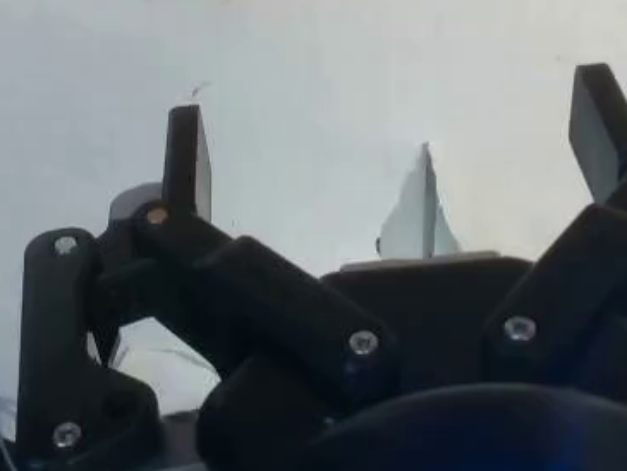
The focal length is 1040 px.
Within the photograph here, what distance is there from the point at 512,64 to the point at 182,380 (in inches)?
15.73

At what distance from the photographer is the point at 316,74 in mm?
660

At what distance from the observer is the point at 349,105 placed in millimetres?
679

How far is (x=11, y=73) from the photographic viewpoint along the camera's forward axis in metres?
0.655

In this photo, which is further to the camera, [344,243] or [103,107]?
[344,243]

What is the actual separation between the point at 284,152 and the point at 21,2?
0.645 ft

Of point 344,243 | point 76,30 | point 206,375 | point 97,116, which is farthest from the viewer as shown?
point 206,375

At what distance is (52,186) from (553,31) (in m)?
0.351

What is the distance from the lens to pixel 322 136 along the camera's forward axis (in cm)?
69.9

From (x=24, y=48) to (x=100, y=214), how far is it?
15.1 cm

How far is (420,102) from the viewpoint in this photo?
2.224ft

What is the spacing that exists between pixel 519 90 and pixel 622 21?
0.073m

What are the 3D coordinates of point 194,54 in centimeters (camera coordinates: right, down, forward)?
(-7.4, -11.3, 64.7)

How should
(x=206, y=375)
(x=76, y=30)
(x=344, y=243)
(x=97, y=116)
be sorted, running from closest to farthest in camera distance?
(x=76, y=30) → (x=97, y=116) → (x=344, y=243) → (x=206, y=375)

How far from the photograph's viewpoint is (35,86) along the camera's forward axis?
26.12 inches

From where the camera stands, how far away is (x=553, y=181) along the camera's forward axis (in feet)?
2.403

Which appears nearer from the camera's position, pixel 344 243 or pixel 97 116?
pixel 97 116

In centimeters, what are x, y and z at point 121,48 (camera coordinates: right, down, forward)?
(-11.9, -11.5, 64.2)

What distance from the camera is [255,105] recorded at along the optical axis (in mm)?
678

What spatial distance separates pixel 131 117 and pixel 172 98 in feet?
0.107

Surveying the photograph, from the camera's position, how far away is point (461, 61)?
65.4 cm

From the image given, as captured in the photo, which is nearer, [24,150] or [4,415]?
[24,150]

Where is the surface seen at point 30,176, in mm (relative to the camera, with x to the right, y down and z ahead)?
(-198, -41, 721)
